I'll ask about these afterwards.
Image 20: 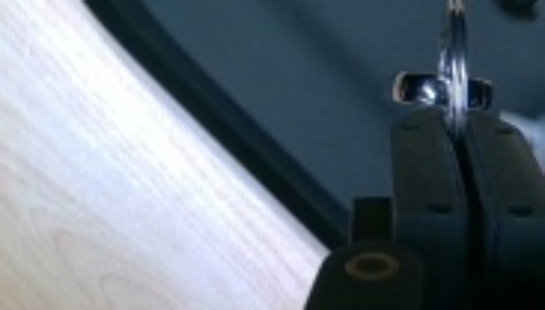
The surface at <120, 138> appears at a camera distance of thirty-one centimetres.
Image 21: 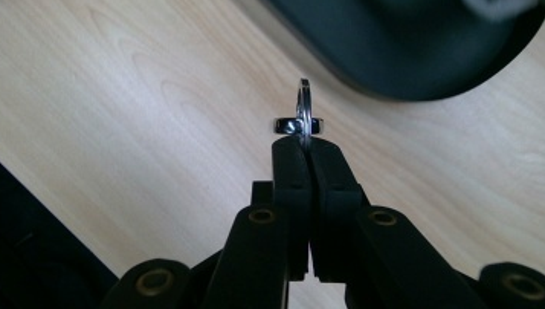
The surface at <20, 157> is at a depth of twenty-six centimetres.
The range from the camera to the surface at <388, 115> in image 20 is twenty-eight centimetres.
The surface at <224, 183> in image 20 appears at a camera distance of thirty centimetres.
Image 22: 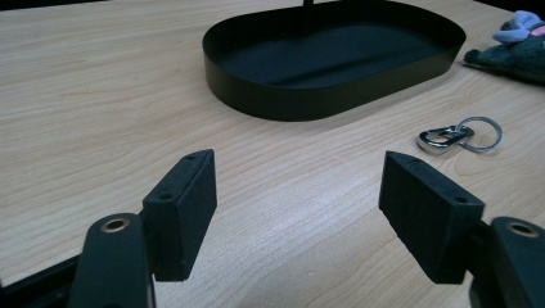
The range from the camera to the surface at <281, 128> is twenty-two centimetres.
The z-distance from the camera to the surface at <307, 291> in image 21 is twenty-six centimetres.
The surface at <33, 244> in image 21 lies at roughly thirty-two centimetres from the camera.
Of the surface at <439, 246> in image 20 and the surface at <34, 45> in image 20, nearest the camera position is the surface at <439, 246> in image 20.
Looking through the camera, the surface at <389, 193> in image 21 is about twenty-four centimetres away.
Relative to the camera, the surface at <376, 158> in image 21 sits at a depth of twenty-four centimetres.
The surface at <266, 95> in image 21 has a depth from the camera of twenty-four centimetres.
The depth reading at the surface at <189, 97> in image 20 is thirty centimetres.
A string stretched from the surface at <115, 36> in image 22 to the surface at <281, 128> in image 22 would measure twenty-four centimetres.
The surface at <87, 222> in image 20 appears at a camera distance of thirty-one centimetres.
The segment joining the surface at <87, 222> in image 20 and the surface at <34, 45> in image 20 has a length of eight centimetres.
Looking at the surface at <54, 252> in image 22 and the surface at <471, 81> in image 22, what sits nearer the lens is the surface at <54, 252> in image 22.
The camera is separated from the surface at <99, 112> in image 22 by twenty-two centimetres.
